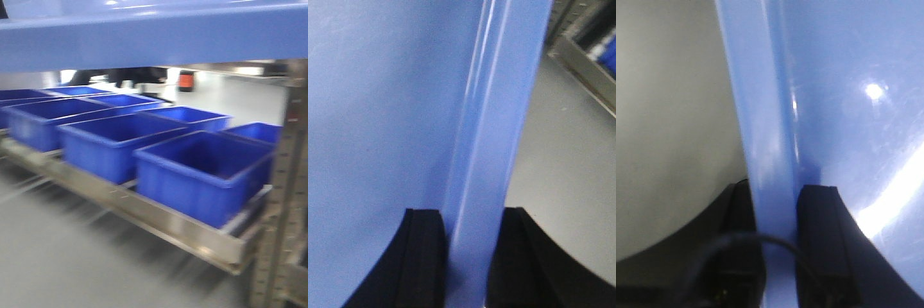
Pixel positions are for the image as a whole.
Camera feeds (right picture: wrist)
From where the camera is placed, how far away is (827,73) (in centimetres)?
12.3

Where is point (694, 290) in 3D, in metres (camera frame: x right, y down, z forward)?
(-0.015, 0.027, 0.065)

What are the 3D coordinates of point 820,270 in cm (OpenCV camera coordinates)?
(1.1, 2.5, 7.1)

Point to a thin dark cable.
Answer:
[738,240]

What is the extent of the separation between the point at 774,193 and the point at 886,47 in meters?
0.073

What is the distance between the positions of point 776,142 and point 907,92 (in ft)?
0.220

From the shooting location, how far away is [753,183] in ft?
0.295

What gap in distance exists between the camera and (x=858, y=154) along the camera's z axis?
13.2cm

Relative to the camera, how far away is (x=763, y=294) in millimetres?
93

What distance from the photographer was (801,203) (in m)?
0.102

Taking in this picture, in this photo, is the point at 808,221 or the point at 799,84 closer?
the point at 808,221

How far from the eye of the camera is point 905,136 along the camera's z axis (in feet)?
0.431

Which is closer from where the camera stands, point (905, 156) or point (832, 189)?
point (832, 189)

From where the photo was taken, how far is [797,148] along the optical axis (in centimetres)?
14.1

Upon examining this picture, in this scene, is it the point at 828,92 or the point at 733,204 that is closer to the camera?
the point at 733,204

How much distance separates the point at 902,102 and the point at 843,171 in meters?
0.037

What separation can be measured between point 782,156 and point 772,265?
3.0cm

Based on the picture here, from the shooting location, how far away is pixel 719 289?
0.078 metres
